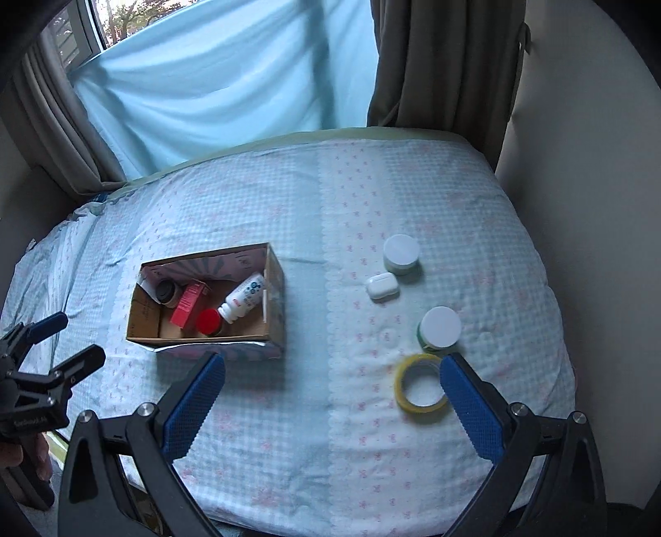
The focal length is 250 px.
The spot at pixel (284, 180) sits 63.0 cm from the camera.
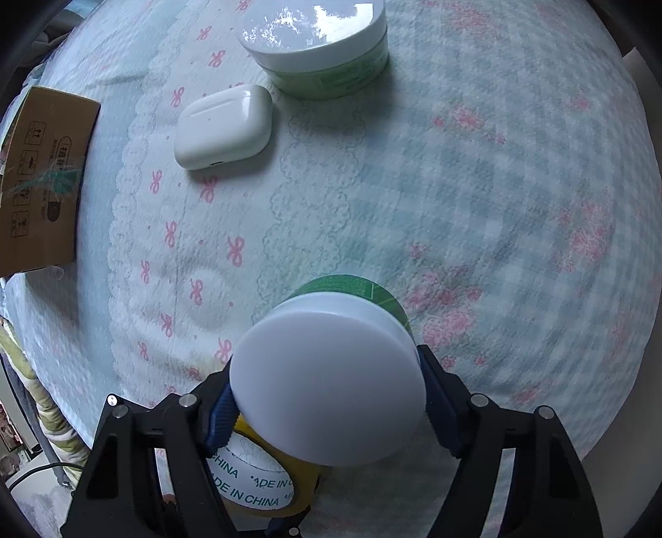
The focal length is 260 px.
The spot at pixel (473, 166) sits 9.7 cm from the camera.
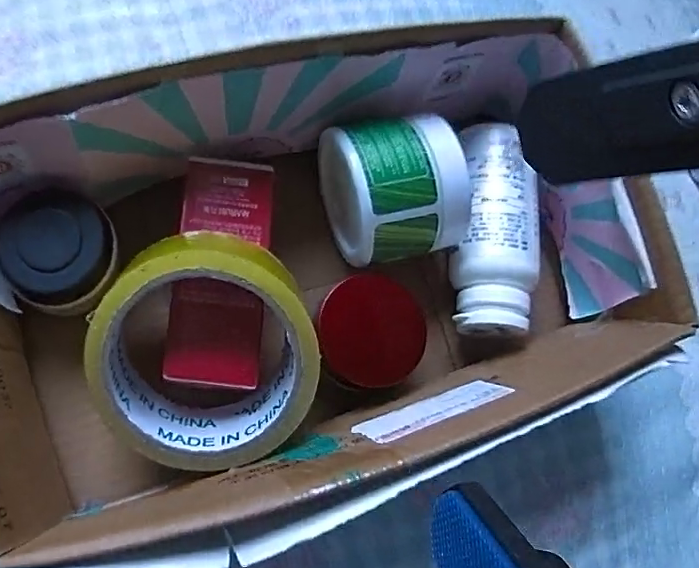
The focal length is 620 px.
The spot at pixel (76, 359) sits 27.4 cm from the camera.
